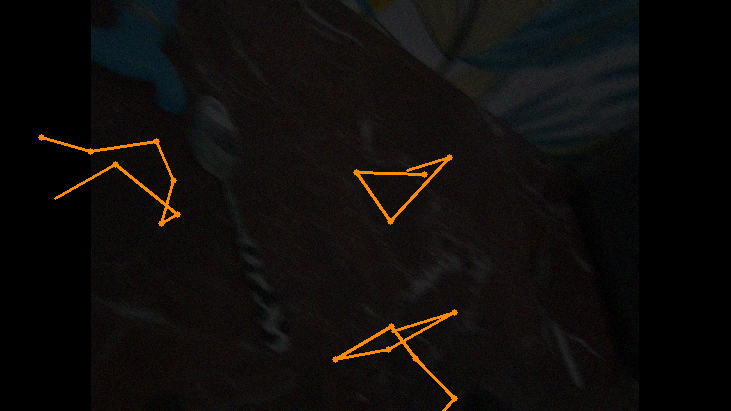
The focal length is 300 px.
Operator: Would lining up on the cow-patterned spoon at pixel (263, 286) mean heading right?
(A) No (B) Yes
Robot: A
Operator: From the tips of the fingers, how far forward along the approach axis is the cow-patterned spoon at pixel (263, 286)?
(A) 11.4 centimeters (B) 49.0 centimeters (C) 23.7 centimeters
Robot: A
